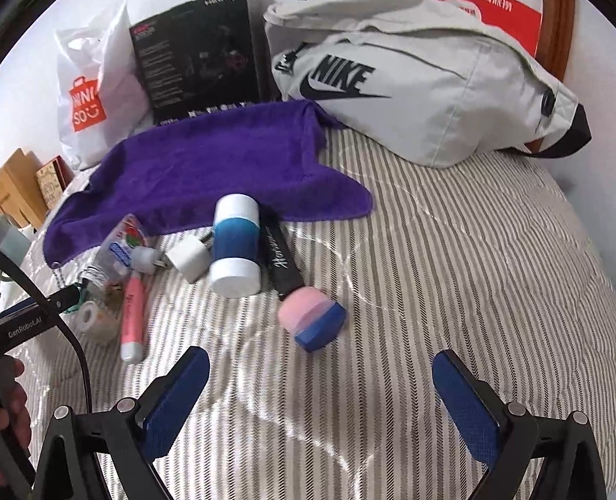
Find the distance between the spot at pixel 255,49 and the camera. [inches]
I'd say 12.9 inches.
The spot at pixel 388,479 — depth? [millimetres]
I'd say 105 millimetres.
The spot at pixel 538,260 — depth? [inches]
It's roughly 7.5 inches from the lens.
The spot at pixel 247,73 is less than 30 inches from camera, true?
yep
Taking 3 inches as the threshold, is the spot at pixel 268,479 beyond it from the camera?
yep
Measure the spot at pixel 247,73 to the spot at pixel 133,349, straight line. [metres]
Roughly 0.412 metres.
